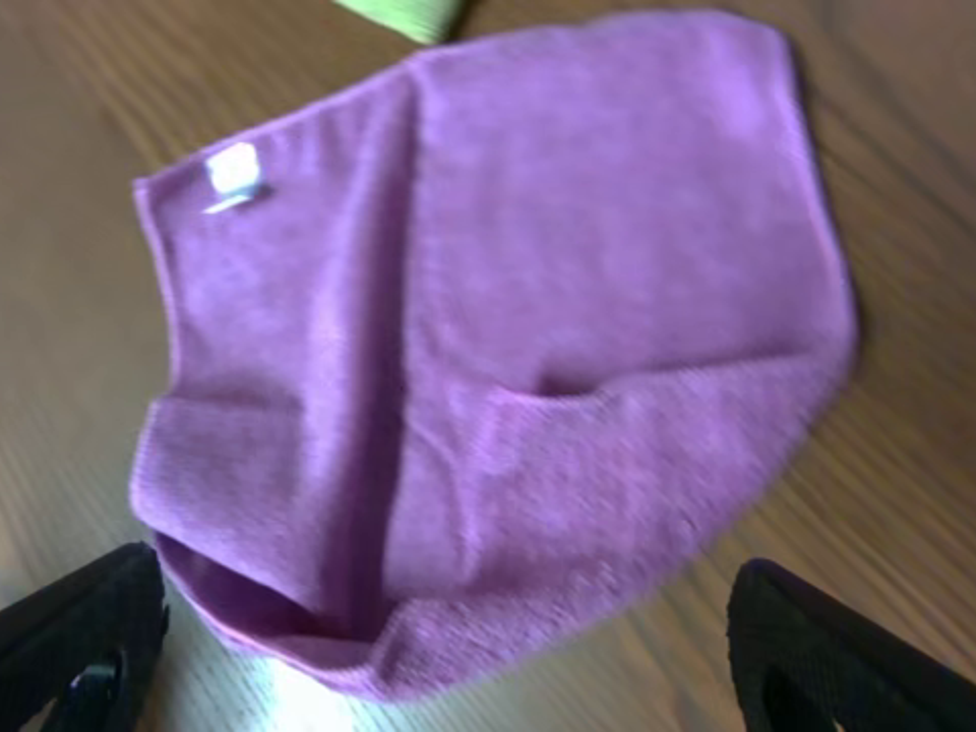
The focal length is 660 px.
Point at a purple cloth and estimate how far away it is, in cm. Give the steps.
Pixel: (515, 332)
Edges: (142, 444), (842, 266)
Size in the image = √((842 − 142)² + (444 − 266)²) = 722 px
Actual size ≈ 27.3 cm
Depth = focal length × actual size / size in the image = 660 × 27.3 / 722 = 25.0 cm
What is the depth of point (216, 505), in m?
0.250
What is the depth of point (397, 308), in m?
0.284
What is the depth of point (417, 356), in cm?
27.9
